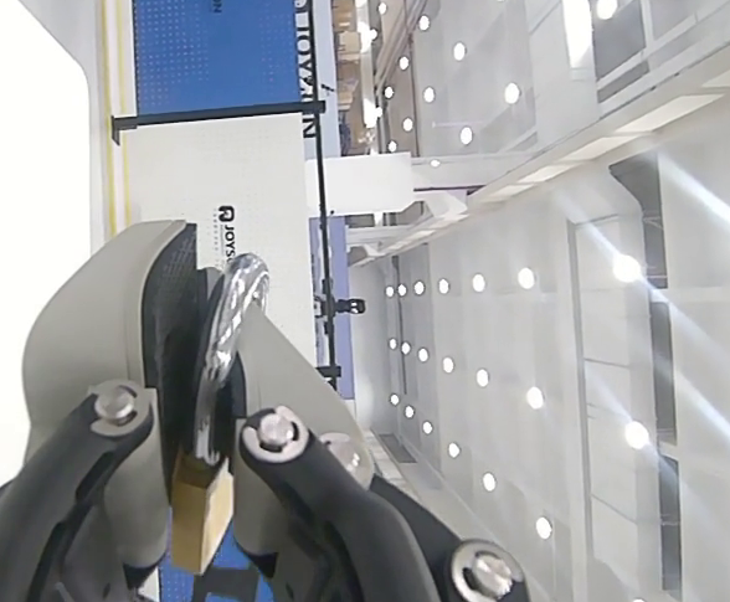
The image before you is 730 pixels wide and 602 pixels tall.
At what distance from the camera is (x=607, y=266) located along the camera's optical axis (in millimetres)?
5871

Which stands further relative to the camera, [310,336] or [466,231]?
[466,231]

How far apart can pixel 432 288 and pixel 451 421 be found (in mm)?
1629

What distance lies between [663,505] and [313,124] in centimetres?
449.2

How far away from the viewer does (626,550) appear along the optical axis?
5835 millimetres

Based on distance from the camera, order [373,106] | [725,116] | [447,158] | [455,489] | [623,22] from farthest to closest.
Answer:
[455,489], [373,106], [447,158], [623,22], [725,116]

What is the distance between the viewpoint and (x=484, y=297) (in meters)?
7.159

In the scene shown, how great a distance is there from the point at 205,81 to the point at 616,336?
4340mm

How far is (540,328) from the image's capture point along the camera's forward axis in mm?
6563

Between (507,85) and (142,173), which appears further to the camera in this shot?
(507,85)

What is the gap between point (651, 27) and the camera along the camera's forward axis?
5168 millimetres

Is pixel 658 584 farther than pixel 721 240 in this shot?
Yes

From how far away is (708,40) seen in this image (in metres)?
4.791

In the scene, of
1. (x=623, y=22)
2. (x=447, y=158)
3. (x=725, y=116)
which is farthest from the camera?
(x=447, y=158)

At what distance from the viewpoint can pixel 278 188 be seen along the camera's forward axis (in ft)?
10.410

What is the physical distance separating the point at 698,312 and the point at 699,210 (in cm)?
77.9

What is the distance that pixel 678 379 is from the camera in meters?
5.356

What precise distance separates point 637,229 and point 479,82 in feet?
7.619

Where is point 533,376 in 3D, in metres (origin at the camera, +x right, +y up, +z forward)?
(1.686, -0.775, 6.714)

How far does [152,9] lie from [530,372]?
5202 millimetres

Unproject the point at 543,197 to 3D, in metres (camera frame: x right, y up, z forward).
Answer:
(1.715, 1.021, 6.406)

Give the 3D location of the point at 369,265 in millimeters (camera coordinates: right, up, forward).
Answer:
(45, 449, 7614)

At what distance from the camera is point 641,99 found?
504.5cm
